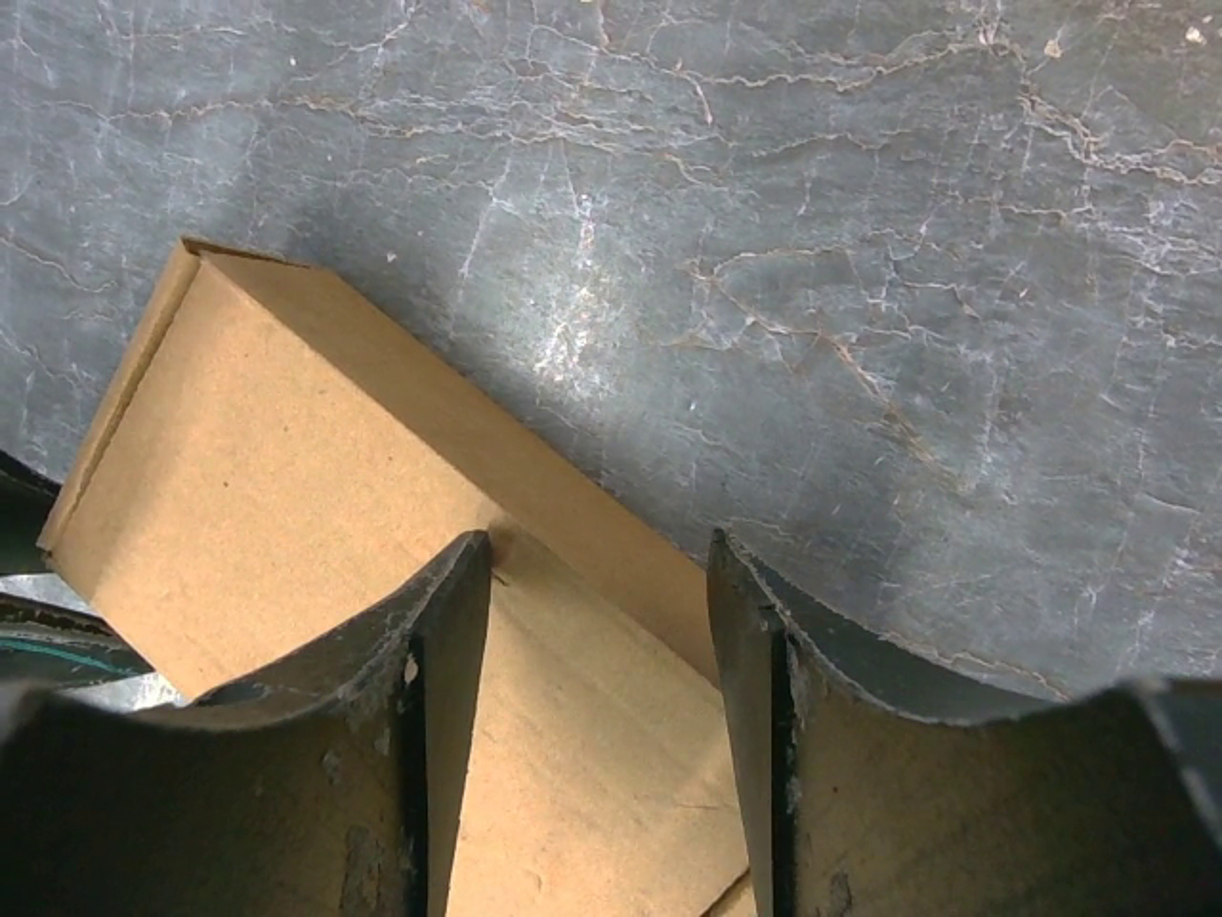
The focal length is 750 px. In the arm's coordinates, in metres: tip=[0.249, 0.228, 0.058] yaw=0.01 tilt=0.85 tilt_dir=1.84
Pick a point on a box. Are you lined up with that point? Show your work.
Box: at (281, 457)
Spot straight below the gripper: (626, 531)
Error right in the picture ~ -0.070 m
Error up in the picture ~ 0.019 m
Picture right, in the arm's axes = (cos(yaw), sin(yaw)) = (cos(0.01), sin(0.01)) = (1.000, 0.010)
Picture up, in the arm's axes = (-sin(yaw), cos(yaw)) = (-0.010, 1.000)
Move = error right * picture right + error up * picture up = -0.070 * (1.000, 0.010) + 0.019 * (-0.010, 1.000) = (-0.070, 0.018) m
Goal = tip + move = (0.249, 0.228) + (-0.070, 0.018) = (0.179, 0.246) m
Length of the move = sqrt((-0.070)**2 + 0.018**2) = 0.072 m
Lined up (within 0.02 m)? 0.072 >= 0.02, so no
